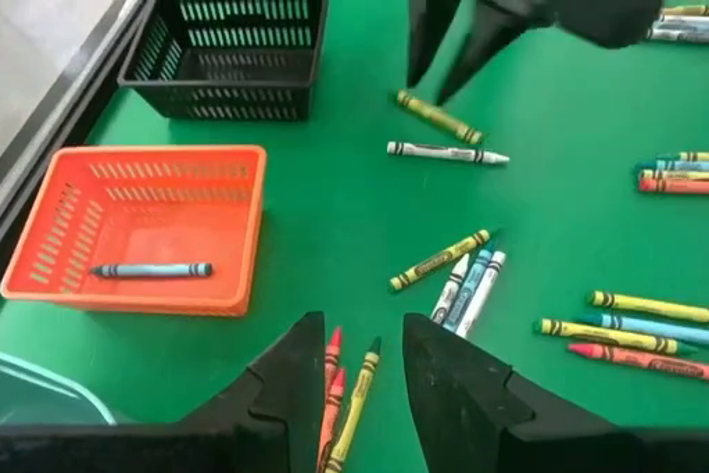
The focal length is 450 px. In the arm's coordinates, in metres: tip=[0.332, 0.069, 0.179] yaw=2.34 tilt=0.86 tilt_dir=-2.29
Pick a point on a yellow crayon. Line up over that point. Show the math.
Yellow crayon: at (357, 407)
Going straight down, the gripper lands at: (371, 434)
Offset right in the image ≈ -0.008 m
Offset up in the image ≈ 0.015 m
Image right, in the arm's axes = (cos(yaw), sin(yaw)) = (cos(2.34), sin(2.34)) = (-0.696, 0.718)
Image up, in the arm's axes = (-sin(yaw), cos(yaw)) = (-0.718, -0.696)
Move = offset right × image right + offset up × image up = -0.008 × (-0.696, 0.718) + 0.015 × (-0.718, -0.696) = (-0.005, -0.016) m
New position = tip + move = (0.332, 0.069) + (-0.005, -0.016) = (0.327, 0.053) m
Length of the move = √((-0.005)² + (-0.016)²) = 0.017 m
Lined up already (within 0.02 m)? 0.017 < 0.02, so yes
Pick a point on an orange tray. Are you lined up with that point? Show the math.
Orange tray: at (224, 165)
Going straight down, the gripper lands at: (371, 434)
Offset right in the image ≈ -0.093 m
Offset up in the image ≈ 0.170 m
Image right, in the arm's axes = (cos(yaw), sin(yaw)) = (cos(2.34), sin(2.34)) = (-0.696, 0.718)
Image up, in the arm's axes = (-sin(yaw), cos(yaw)) = (-0.718, -0.696)
Move = offset right × image right + offset up × image up = -0.093 × (-0.696, 0.718) + 0.170 × (-0.718, -0.696) = (-0.057, -0.185) m
New position = tip + move = (0.332, 0.069) + (-0.057, -0.185) = (0.275, -0.116) m
Length of the move = √((-0.057)² + (-0.185)²) = 0.194 m
Lined up (within 0.02 m)? 0.194 ≥ 0.02, so no
